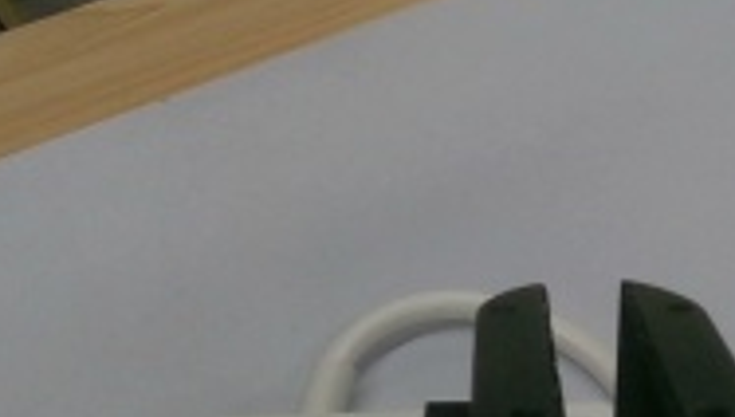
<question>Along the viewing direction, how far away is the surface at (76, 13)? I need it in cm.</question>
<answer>36 centimetres.</answer>
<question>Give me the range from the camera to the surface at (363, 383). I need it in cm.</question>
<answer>21 centimetres.</answer>
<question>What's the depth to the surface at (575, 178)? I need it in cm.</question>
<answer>24 centimetres.</answer>
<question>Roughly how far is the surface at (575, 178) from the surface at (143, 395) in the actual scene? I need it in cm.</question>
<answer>13 centimetres.</answer>
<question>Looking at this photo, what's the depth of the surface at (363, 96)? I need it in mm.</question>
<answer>273 millimetres.</answer>
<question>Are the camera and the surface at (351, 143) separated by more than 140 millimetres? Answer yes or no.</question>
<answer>Yes.</answer>
